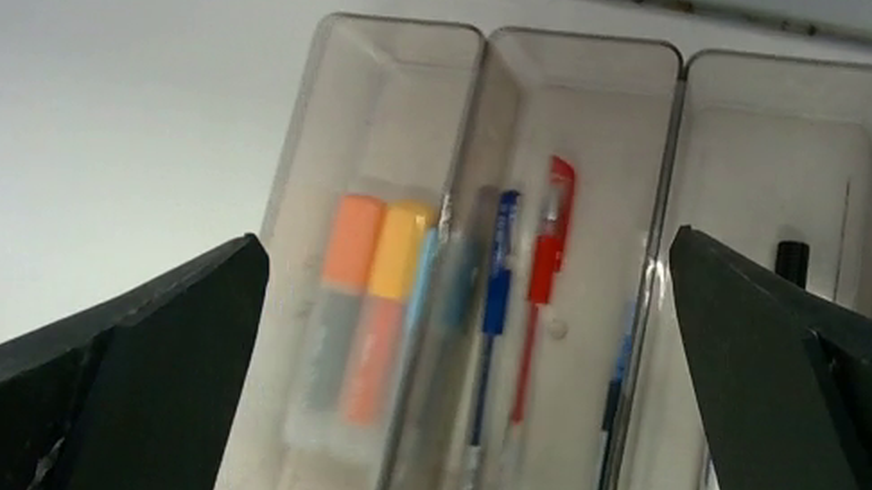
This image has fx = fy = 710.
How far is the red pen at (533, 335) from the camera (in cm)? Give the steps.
Physical size ≈ 13.8 cm
Edges: (507, 478), (565, 162)
Size in the image = √((565 - 507)² + (478 - 162)²) = 321 px
Distance from the camera = focal length · physical size / size in the image = 710 · 13.8 / 321 = 30.5 cm
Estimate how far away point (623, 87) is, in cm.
31.7
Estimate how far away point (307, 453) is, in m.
0.319
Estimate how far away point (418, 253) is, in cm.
31.9
